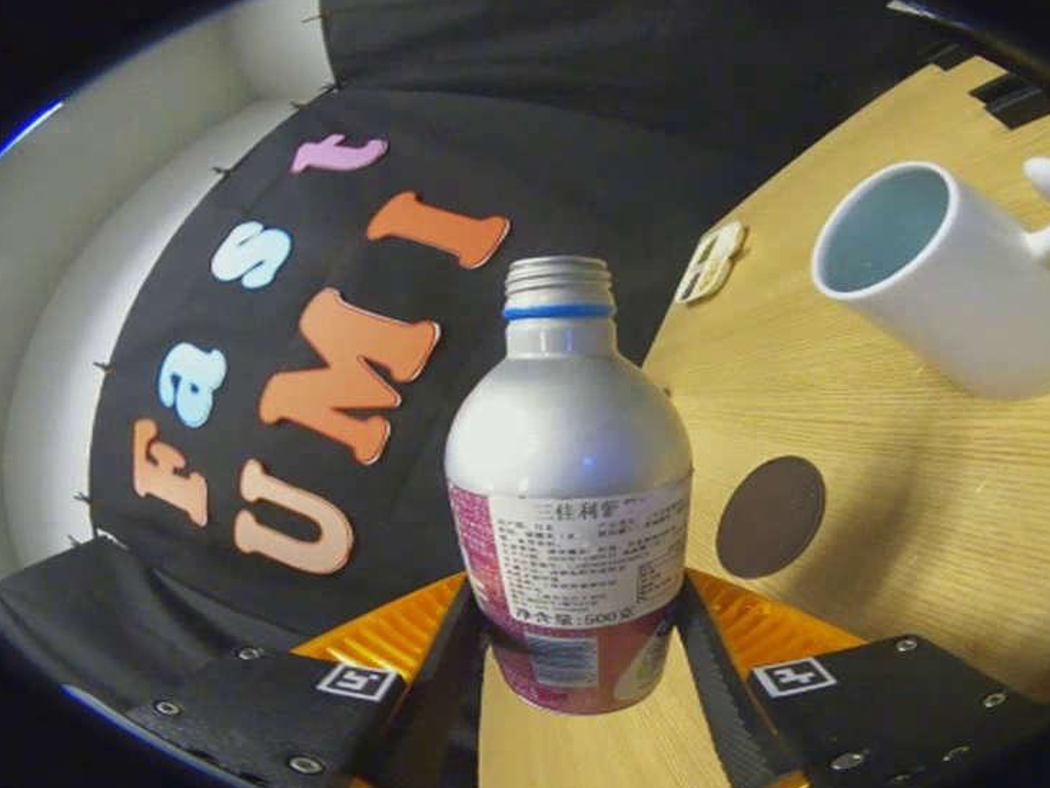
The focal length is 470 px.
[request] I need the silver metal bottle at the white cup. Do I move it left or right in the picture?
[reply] right
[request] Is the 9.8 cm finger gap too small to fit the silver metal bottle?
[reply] nope
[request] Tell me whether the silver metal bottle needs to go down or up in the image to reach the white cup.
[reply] up
